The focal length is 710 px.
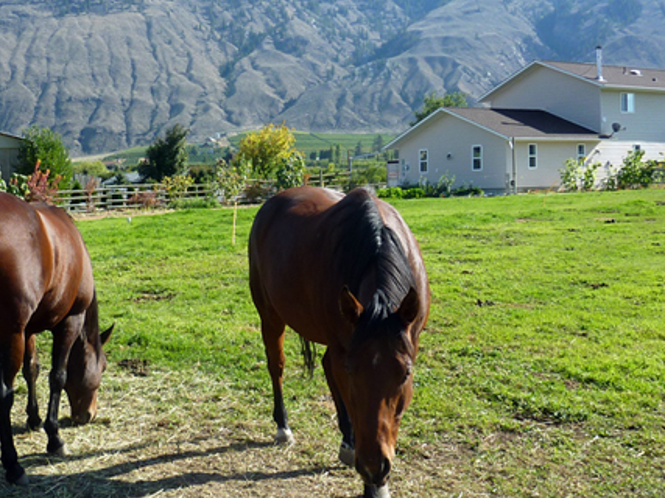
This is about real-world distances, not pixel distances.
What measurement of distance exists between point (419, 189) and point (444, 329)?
2840 cm

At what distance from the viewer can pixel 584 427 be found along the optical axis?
5.33 m

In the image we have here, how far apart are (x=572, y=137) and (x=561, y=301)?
99.5 feet

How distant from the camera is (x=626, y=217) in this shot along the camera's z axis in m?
18.5

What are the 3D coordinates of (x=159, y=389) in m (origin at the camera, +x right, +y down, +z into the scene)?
(-1.55, 1.26, 6.19)

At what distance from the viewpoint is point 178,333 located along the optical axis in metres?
7.68

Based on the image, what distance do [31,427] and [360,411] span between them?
3.25 m

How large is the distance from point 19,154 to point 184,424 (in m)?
27.6

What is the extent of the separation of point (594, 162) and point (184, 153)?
841 inches

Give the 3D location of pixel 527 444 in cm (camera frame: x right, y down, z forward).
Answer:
(133, 135, 506)

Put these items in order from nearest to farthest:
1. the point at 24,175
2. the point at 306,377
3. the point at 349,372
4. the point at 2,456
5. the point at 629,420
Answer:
1. the point at 349,372
2. the point at 2,456
3. the point at 629,420
4. the point at 306,377
5. the point at 24,175

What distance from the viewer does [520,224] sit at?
17163 millimetres

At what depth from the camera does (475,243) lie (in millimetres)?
14164

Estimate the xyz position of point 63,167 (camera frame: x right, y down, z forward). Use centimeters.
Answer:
(-1176, -356, 2977)

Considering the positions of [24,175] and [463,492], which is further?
[24,175]

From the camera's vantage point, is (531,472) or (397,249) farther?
(531,472)

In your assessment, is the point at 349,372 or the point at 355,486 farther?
the point at 355,486

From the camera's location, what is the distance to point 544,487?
4428mm

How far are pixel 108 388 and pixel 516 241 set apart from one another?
32.7 ft

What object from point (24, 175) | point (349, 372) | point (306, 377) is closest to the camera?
point (349, 372)

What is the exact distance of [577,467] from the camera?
15.4ft

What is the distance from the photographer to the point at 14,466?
4.31 metres

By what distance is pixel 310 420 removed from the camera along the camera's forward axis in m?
5.52
